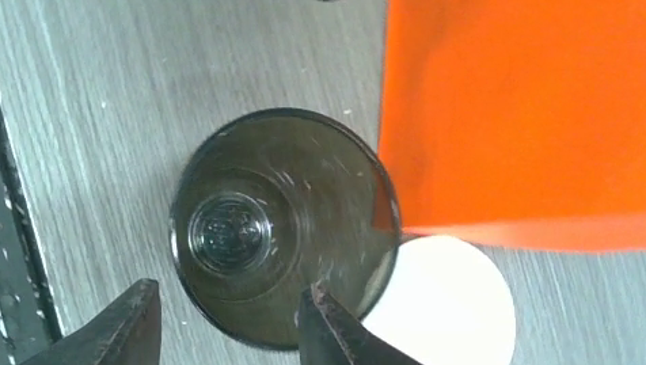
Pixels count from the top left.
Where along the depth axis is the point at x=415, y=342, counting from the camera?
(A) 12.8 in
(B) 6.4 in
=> (A)
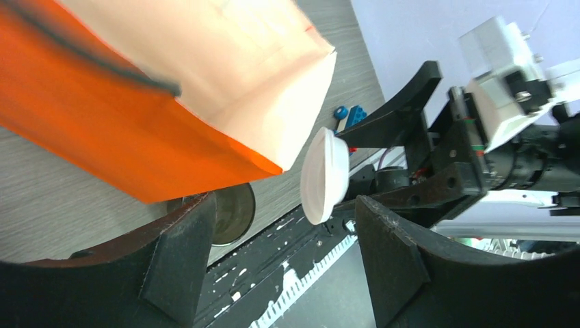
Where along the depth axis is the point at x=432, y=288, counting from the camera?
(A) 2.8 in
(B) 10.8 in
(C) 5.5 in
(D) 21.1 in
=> (A)
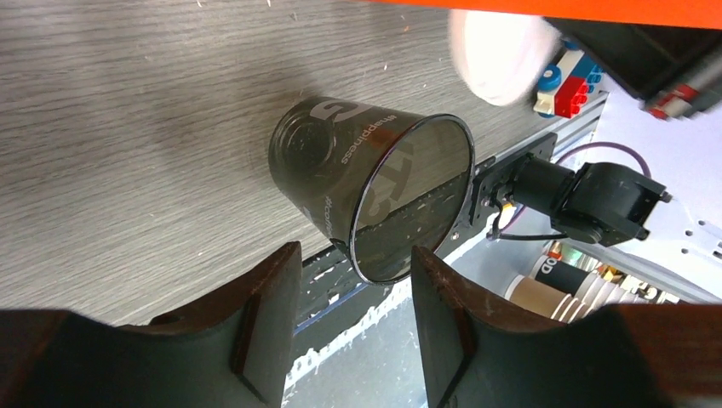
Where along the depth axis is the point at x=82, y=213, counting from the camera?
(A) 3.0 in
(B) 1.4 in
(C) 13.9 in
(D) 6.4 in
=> (D)
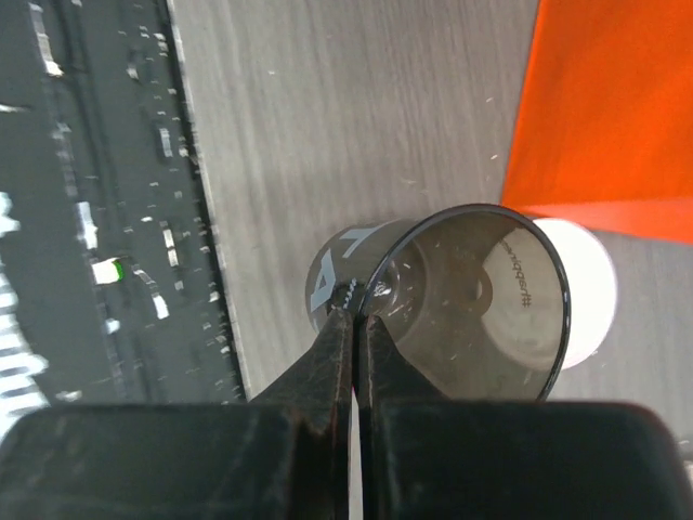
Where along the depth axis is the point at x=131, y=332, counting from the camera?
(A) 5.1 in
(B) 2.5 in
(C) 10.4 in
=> (C)
